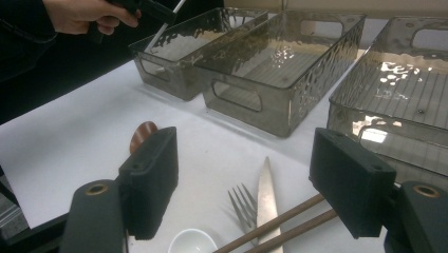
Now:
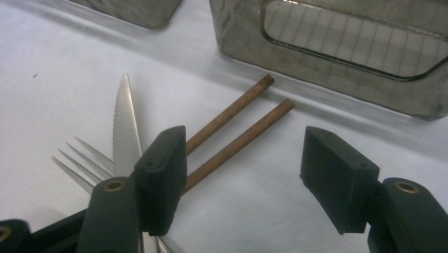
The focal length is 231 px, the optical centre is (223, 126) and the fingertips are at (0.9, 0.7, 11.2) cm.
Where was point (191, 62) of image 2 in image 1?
[305, 158]
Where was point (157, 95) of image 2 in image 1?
[282, 174]
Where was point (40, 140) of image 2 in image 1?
[206, 186]
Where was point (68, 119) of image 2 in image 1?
[224, 177]
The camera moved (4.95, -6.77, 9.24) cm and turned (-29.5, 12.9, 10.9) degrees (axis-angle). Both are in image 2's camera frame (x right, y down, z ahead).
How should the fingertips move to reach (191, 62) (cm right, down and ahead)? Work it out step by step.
Match in image 1: (305, 158)
Lens distortion: small
Without the rotation = (305, 158) rotated by (29.5, -12.9, -10.9) degrees = (246, 24)
Shift in x = 246 - 191 = 55 px
Pixels from centre = 246 - 223 = 23 px
Depth = (focal length * move right - pixels from centre * move ahead) / shift = (231 * 4.95 - 23 * 9.24) / 55 = (1143.45 - 212.52) / 55 = 930.93 / 55 = 16.9 cm
Right of the camera = (x - centre x) * depth / focal length = (191 - 223) * 16.9 / 231 = -2.3 cm
Down from the camera = (y - centre y) * depth / focal length = (62 - 126) * 16.9 / 231 = -4.7 cm
Offset = (right, down, depth) - fingertips = (-2.3, -4.7, 16.9) - (0.9, 0.7, 11.2) = (-3.2, -5.4, 5.7) cm
Between the fingers? no
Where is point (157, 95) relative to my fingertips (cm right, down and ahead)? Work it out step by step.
Match in image 1: (282, 174)
Lens distortion: small
Without the rotation = (282, 174) rotated by (29.5, -12.9, -10.9) degrees = (225, 45)
Shift in x = 225 - 157 = 68 px
Pixels from centre = 225 - 223 = 2 px
Depth = (focal length * move right - pixels from centre * move ahead) / shift = (231 * 4.95 - 2 * 9.24) / 68 = (1143.45 - 18.48) / 68 = 1124.97 / 68 = 16.5 cm
Right of the camera = (x - centre x) * depth / focal length = (157 - 223) * 16.5 / 231 = -4.7 cm
Down from the camera = (y - centre y) * depth / focal length = (95 - 126) * 16.5 / 231 = -2.2 cm
Offset = (right, down, depth) - fingertips = (-4.7, -2.2, 16.5) - (0.9, 0.7, 11.2) = (-5.6, -2.9, 5.3) cm
Between the fingers? no
